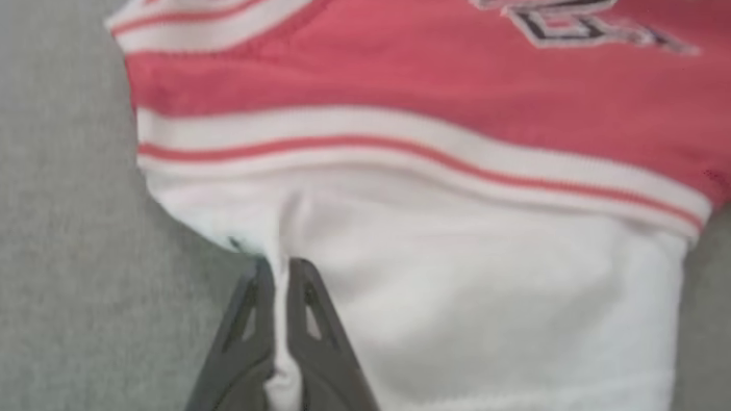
Depth to the spot at [368, 159], please. In inches, please.
about 5.5 inches
Depth to the spot at [61, 202], please. In inches, please.
about 5.2 inches
Depth to the spot at [211, 153], please. In inches, please.
about 5.4 inches
Depth to the spot at [437, 27], please. In inches, please.
about 7.5 inches
Depth to the spot at [402, 254], please. In inches, please.
about 4.9 inches
Depth to the spot at [84, 81], please. In inches, please.
about 6.5 inches
Judging from the image, how far is the spot at [368, 159] from the spot at [175, 402]? In inches, please.
about 3.1 inches
What's the camera depth reading for the spot at [175, 402]? In inches, please.
about 4.2 inches
